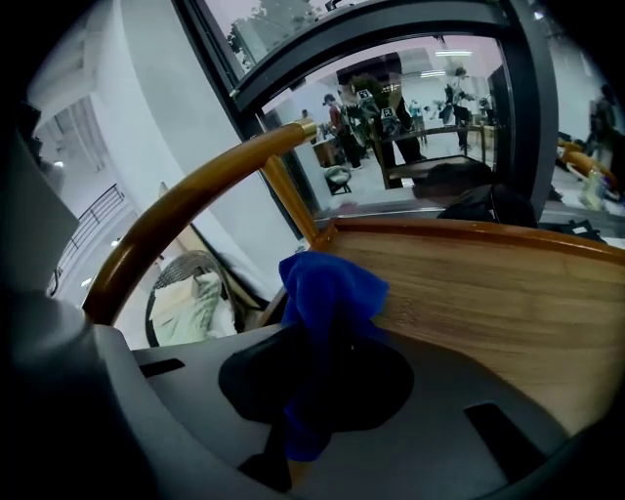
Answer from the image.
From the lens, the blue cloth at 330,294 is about 10 centimeters away.
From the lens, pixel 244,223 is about 49 centimeters away.
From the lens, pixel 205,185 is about 8 centimeters away.
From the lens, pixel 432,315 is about 8 centimeters away.
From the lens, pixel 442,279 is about 10 centimeters away.
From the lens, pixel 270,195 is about 58 centimeters away.
